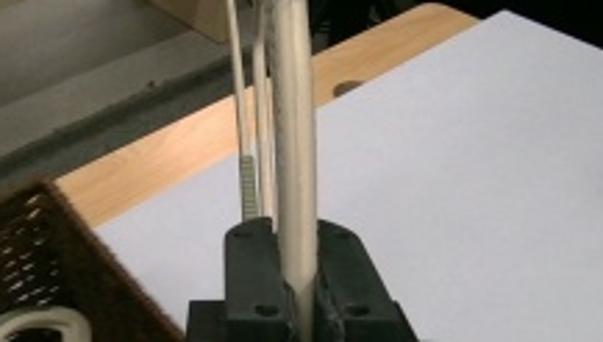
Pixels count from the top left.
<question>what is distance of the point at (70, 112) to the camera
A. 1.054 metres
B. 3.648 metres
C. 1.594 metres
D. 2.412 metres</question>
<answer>C</answer>
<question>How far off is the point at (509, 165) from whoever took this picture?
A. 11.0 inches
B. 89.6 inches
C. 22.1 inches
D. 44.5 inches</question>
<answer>C</answer>
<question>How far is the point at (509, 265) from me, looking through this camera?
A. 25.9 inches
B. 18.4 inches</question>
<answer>B</answer>
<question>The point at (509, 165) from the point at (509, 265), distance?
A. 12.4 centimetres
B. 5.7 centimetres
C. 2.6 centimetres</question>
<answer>A</answer>
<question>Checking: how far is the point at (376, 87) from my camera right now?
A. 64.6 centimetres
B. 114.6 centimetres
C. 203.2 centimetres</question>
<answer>A</answer>
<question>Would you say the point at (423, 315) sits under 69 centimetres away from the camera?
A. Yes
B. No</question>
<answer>A</answer>
